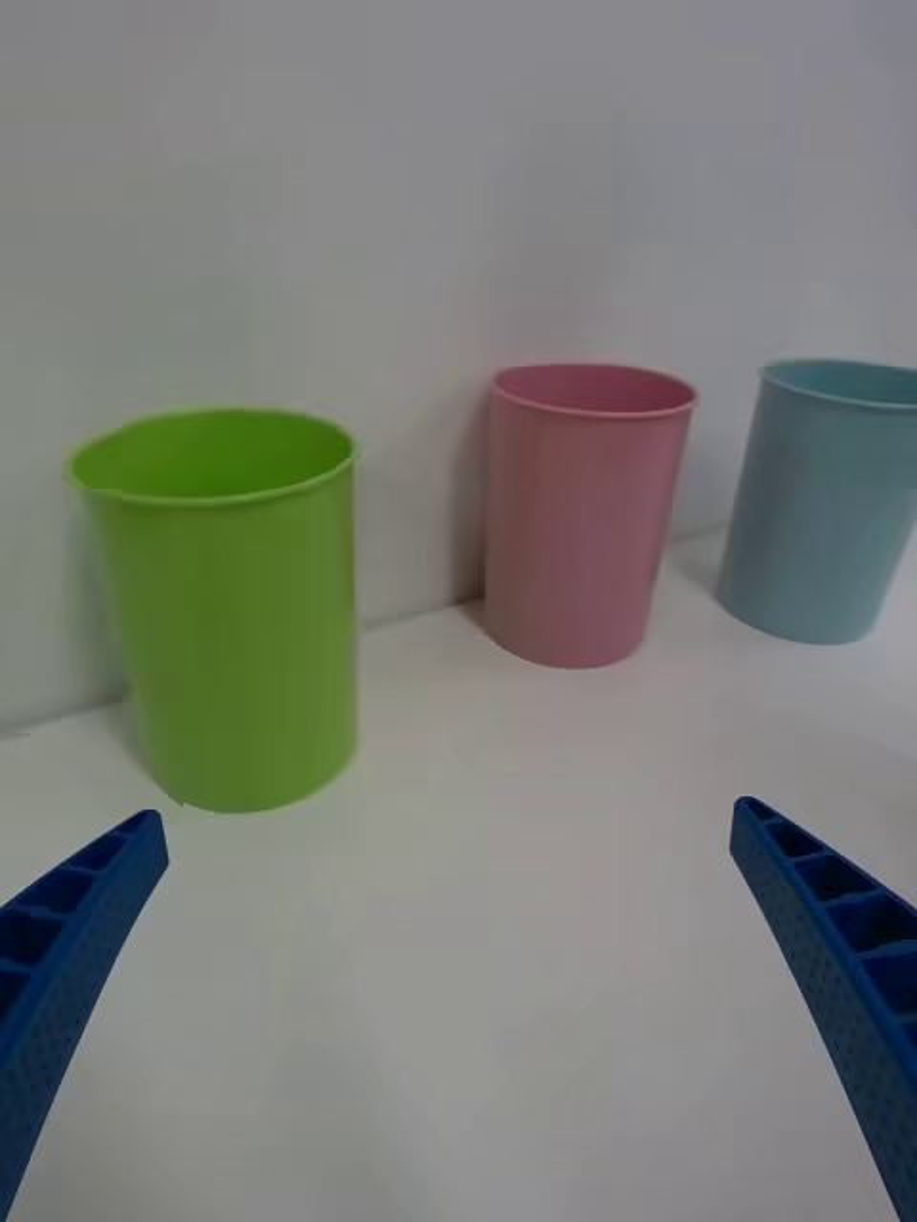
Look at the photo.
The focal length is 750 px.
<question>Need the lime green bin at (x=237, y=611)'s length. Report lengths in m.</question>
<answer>0.264</answer>
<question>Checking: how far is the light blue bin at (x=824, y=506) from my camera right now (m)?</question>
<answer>0.618</answer>
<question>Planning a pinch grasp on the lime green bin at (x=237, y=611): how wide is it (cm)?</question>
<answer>14.2</answer>
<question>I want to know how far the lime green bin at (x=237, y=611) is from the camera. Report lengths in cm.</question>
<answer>40.8</answer>
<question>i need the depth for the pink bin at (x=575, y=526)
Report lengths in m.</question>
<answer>0.565</answer>
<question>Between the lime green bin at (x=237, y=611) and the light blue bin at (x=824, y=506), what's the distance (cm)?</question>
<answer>48.1</answer>
